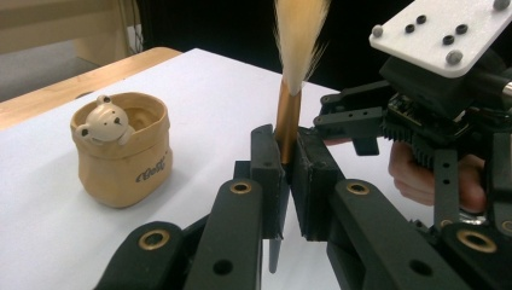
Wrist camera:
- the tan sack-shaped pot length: 103 millimeters
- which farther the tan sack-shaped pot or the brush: The tan sack-shaped pot
